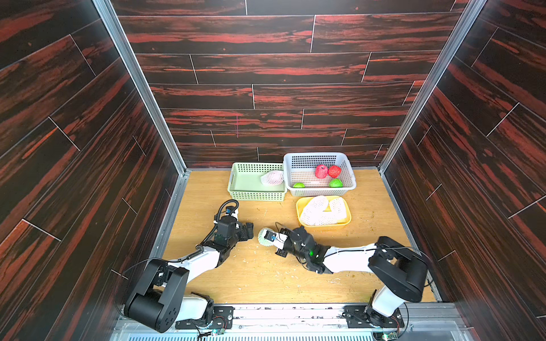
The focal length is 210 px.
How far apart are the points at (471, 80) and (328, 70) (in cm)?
47.7
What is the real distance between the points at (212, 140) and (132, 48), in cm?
46.6
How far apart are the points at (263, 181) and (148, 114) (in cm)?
61.6
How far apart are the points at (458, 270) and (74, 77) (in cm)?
138.0
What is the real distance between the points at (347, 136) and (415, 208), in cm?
47.2
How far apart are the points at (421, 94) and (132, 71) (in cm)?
118.8
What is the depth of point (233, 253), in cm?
91.2
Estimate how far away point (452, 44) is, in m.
0.746
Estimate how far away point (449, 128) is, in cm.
78.0
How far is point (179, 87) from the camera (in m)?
0.885
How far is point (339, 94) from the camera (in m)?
0.901
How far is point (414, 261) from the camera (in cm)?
48.0
